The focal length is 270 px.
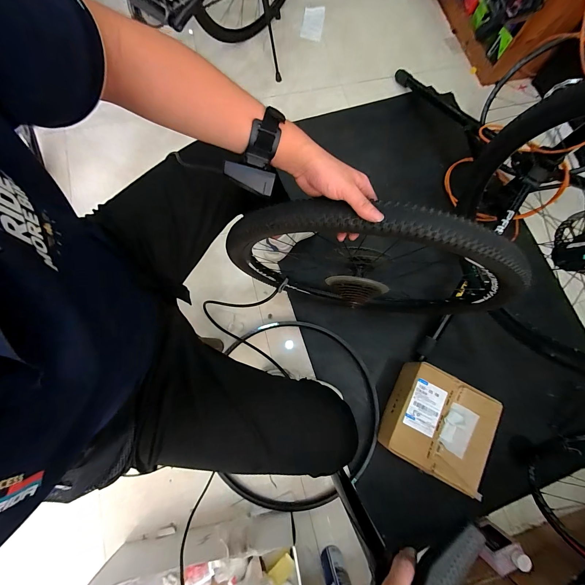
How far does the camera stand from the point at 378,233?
38.0 centimetres

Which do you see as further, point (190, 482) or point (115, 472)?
point (190, 482)

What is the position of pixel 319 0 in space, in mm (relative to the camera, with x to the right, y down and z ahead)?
(146, -1569, 1470)

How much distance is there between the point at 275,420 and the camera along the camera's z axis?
421 millimetres

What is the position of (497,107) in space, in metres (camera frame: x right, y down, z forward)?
(0.947, -0.852, 1.259)

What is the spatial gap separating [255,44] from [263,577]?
203.4 cm

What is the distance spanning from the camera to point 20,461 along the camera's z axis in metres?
0.173

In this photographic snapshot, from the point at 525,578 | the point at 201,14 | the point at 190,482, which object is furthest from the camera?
the point at 201,14

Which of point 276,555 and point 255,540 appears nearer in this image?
point 255,540

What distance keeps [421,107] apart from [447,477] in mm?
1464

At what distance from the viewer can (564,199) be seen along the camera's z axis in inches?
43.71

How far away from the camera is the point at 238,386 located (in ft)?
1.471

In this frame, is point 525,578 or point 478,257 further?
point 525,578

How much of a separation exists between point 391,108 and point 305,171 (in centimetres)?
126.4

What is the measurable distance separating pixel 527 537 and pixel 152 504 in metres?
1.193

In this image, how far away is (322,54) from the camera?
1424mm

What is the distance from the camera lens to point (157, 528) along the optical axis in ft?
2.723

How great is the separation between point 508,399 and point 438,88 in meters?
1.455

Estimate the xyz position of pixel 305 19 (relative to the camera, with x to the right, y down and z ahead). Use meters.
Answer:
(0.066, -1.389, 1.388)

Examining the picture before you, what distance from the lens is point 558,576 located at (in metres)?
0.664

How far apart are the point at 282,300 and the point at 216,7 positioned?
1.404 metres

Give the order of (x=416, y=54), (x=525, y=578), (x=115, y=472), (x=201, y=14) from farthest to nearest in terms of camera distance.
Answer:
(x=416, y=54) → (x=201, y=14) → (x=525, y=578) → (x=115, y=472)

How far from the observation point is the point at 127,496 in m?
0.907
